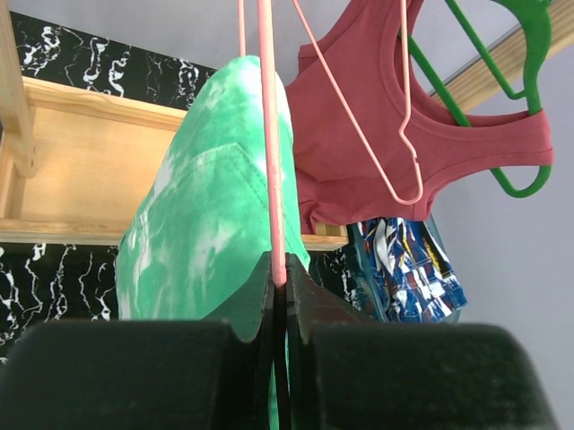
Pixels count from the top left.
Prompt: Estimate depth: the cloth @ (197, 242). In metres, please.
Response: approx. 0.178 metres

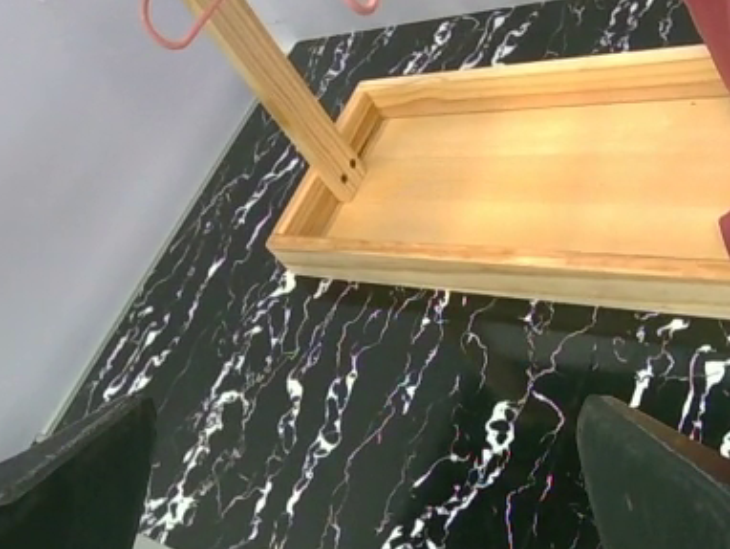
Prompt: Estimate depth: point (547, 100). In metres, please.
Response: approx. 0.744 metres

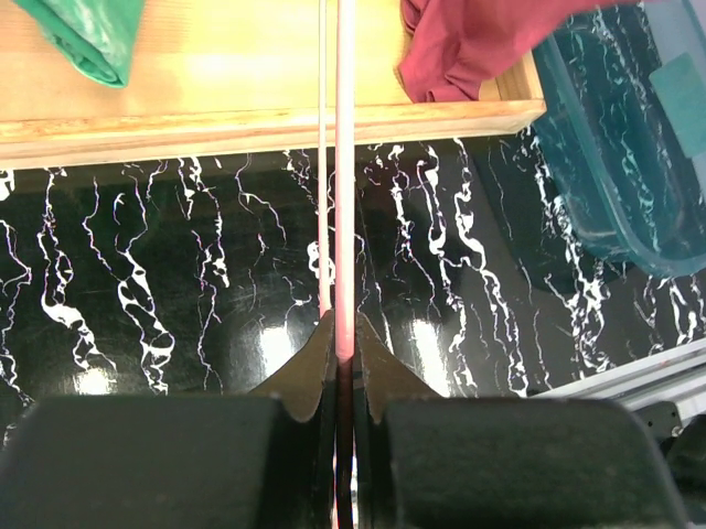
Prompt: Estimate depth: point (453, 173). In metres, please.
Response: approx. 0.477 metres

